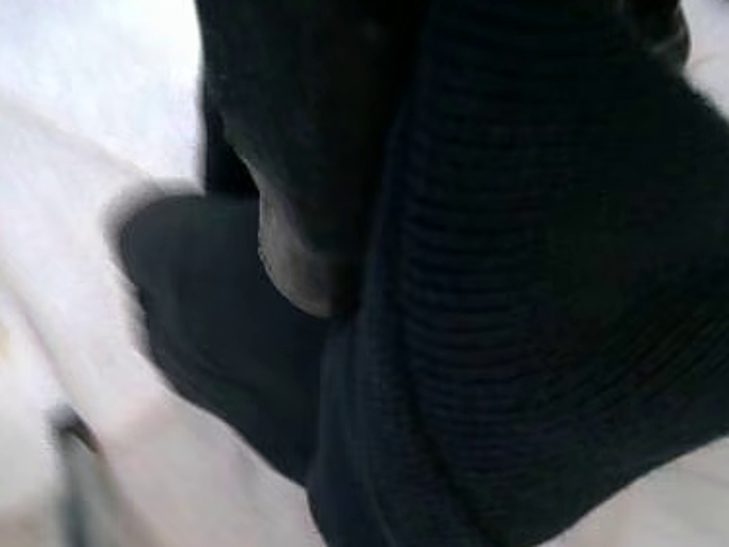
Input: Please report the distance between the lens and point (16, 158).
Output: Roughly 24.1in.
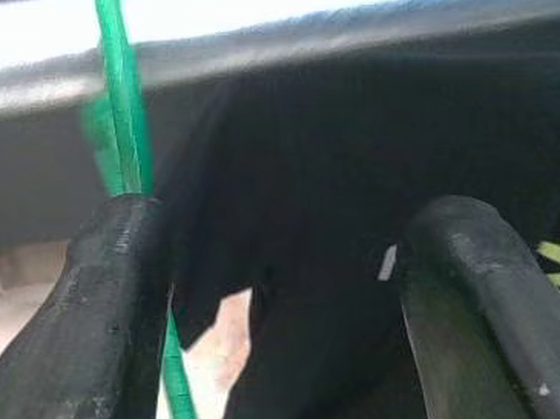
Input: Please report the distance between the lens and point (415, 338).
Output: Roughly 3.8in.
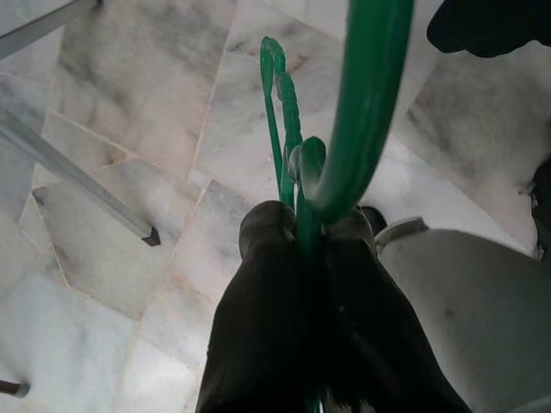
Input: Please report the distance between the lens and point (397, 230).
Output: Roughly 10.0in.
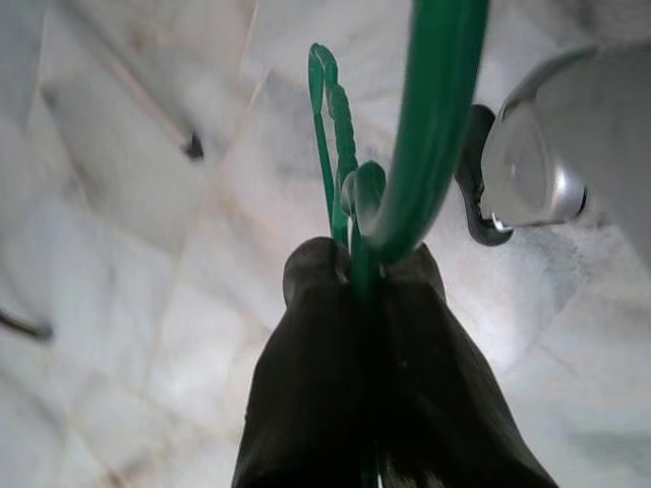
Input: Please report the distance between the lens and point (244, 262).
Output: Roughly 25.5in.
